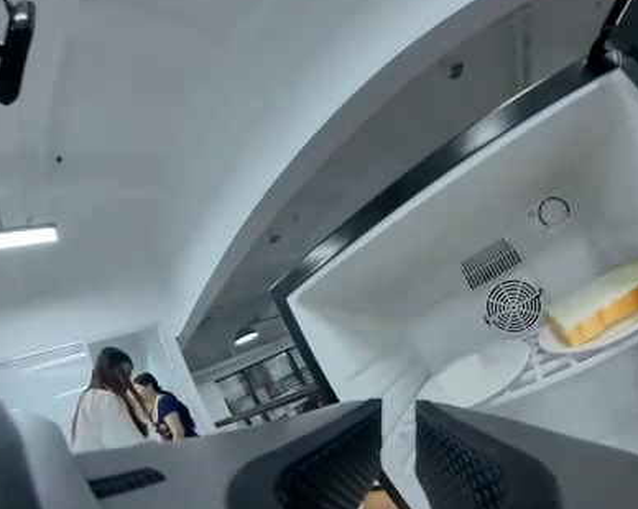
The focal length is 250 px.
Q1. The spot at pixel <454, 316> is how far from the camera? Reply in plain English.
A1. Around 343 mm.

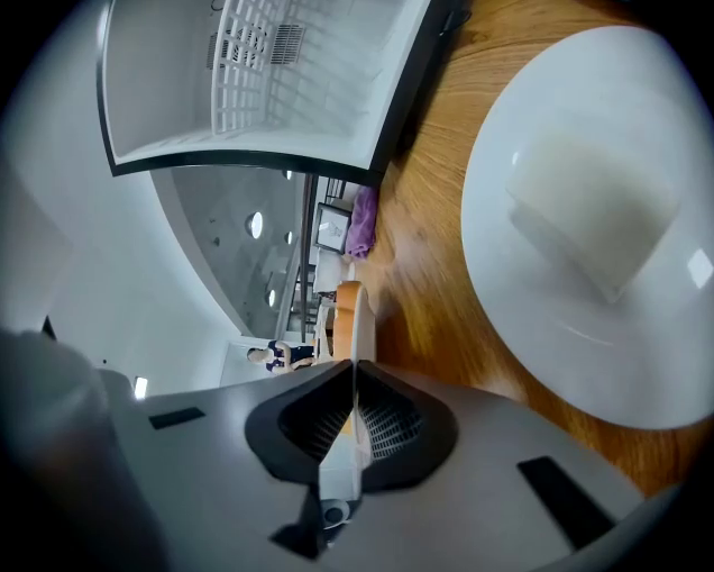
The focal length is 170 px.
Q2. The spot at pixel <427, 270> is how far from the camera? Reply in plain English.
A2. Around 138 mm.

